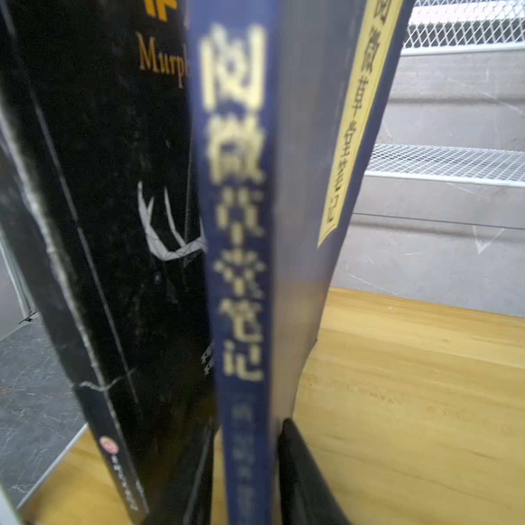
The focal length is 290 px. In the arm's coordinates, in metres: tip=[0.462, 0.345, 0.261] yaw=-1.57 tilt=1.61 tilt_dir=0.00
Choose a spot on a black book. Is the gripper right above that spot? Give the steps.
Black book: pixel (98, 227)
Going straight down, the gripper lands at: (249, 508)
Gap right in the picture ≈ -0.038 m
Gap up in the picture ≈ 0.002 m
Picture right, in the arm's axes = (cos(yaw), sin(yaw)) = (cos(-1.57), sin(-1.57)) = (0.001, -1.000)
Picture up, in the arm's axes = (-sin(yaw), cos(yaw)) = (1.000, 0.001)
Move = gap right * picture right + gap up * picture up = -0.038 * (0.001, -1.000) + 0.002 * (1.000, 0.001) = (0.002, 0.038) m
New position = tip + move = (0.462, 0.345) + (0.002, 0.038) = (0.464, 0.383) m
Length of the move = sqrt(0.002^2 + 0.038^2) = 0.038 m
Lined up (within 0.02 m)? 0.038 >= 0.02, so no
